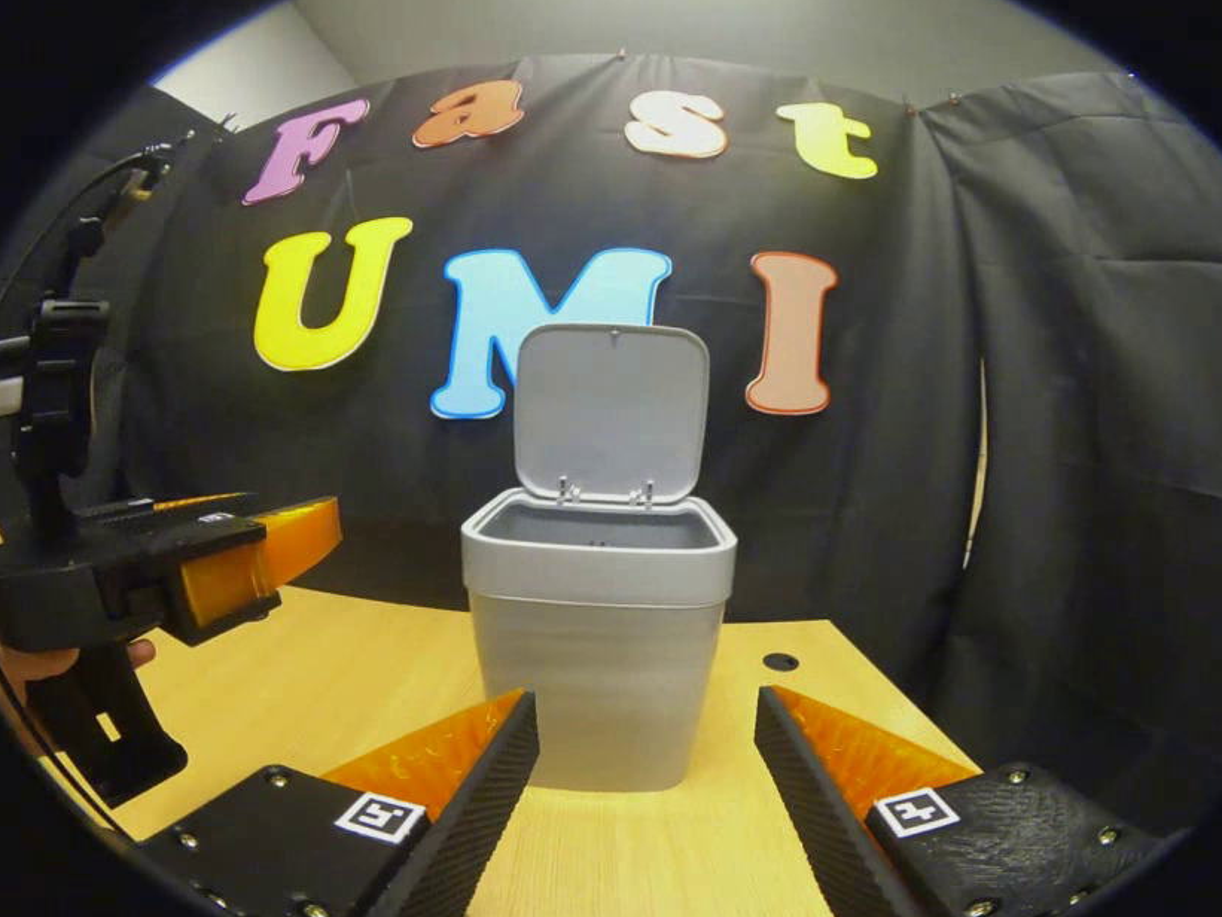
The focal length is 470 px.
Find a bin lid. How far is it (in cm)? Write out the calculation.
Position in the image: (611, 378)
Endpoints: (514, 413), (704, 413)
Span in pixels = 704 - 514 = 190 px
True span ≈ 19.2 cm
Depth = focal length · true span / span in pixels = 470 · 19.2 / 190 = 47.5 cm
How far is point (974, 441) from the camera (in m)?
0.657
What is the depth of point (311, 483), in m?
0.647
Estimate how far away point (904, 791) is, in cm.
7.4
